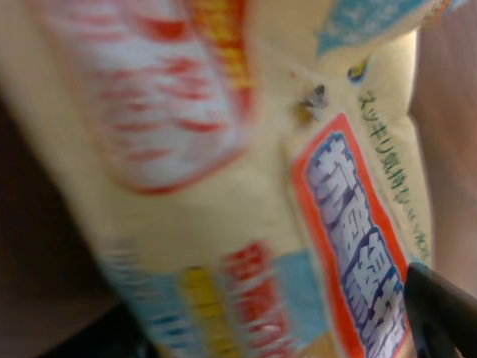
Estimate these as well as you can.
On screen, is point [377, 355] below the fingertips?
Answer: Yes.
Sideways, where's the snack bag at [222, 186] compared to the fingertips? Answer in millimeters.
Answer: Left 10 mm.
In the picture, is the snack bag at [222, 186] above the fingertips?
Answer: Yes.
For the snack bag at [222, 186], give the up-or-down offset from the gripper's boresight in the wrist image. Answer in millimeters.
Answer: Up 45 mm.
